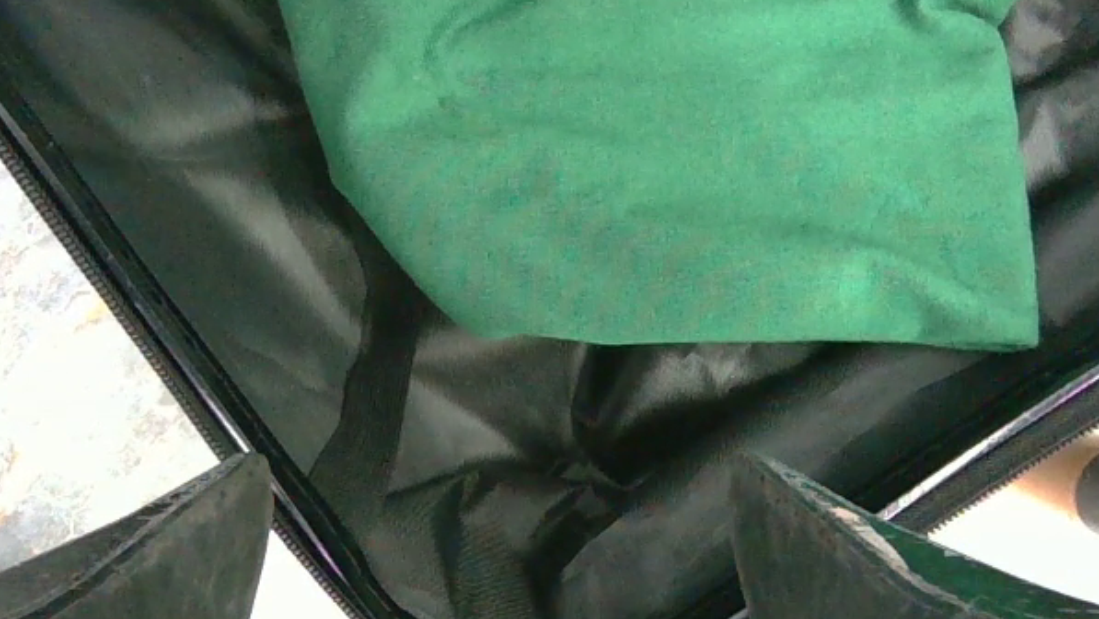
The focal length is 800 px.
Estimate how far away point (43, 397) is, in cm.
31.2
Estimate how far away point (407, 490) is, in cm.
25.1
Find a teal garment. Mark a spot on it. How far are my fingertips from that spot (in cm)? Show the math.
Where the fingertips would meet: at (495, 464), depth: about 14.9 cm
Teal garment: at (669, 124), depth: about 23.6 cm
Ahead = object depth - fingertip depth = 23.6 - 14.9 = 8.7 cm
Right of the fingertips: about 5.1 cm
Down from the fingertips: about -9.0 cm
Straight-line distance = sqrt(ahead^2 + right^2 + down^2) = sqrt(8.7^2 + 5.1^2 + (-9.0)^2) = 13.5 cm
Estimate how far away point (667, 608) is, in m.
0.225
